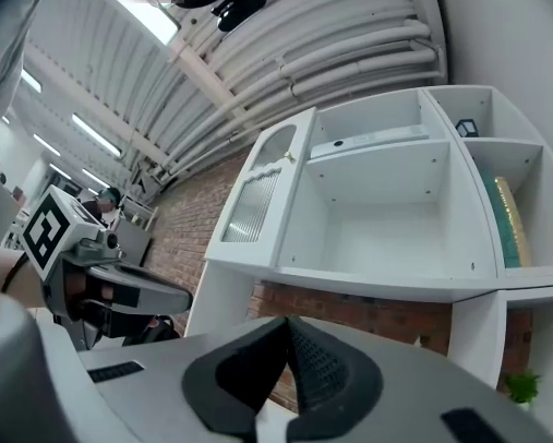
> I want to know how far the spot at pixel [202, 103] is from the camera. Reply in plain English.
About 6.1 feet.
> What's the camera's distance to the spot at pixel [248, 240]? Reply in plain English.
1.4 feet or so.
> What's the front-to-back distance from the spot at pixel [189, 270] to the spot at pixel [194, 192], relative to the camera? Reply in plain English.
By about 2.7 feet.
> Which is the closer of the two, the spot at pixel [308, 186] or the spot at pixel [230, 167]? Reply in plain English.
The spot at pixel [308, 186], by the look of it.
